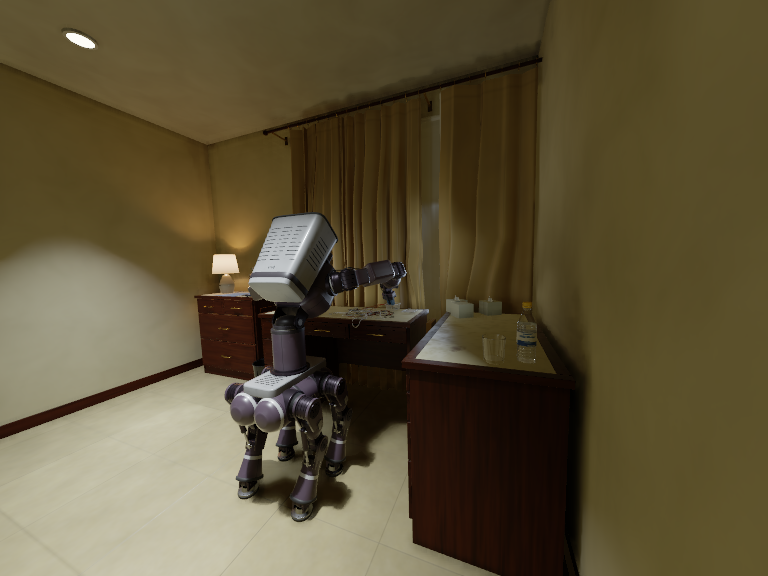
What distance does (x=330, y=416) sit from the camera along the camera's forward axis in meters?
2.03

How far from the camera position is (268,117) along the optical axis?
2.63m

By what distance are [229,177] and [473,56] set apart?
2.69m

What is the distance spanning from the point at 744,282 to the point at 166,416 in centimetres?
291.3

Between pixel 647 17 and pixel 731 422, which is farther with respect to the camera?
pixel 647 17

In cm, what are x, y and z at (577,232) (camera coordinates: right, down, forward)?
(68.3, -19.6, 96.3)

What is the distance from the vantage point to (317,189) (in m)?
2.42

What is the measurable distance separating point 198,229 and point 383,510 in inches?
128.60

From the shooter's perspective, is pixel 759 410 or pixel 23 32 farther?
pixel 23 32

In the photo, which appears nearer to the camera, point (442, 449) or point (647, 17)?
point (647, 17)

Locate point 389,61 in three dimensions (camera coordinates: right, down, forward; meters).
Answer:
(0.039, -1.609, 1.936)

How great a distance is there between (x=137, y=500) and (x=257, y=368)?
3.527 ft

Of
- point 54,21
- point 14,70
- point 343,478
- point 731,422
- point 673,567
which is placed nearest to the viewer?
point 731,422

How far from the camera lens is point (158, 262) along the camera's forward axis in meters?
2.73

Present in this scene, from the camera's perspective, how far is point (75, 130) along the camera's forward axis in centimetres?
218.2

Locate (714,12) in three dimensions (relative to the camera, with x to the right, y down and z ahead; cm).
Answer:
(44.4, -37.0, 36.6)

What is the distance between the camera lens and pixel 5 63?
6.098 feet

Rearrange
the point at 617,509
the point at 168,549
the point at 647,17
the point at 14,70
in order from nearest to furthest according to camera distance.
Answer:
the point at 647,17
the point at 617,509
the point at 168,549
the point at 14,70

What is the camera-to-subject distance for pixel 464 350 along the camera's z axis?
112.7 cm

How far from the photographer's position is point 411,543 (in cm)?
110.0

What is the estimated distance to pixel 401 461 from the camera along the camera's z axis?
155.3 cm

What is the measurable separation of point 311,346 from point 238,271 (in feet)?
5.05

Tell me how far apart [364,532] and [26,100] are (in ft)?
11.56
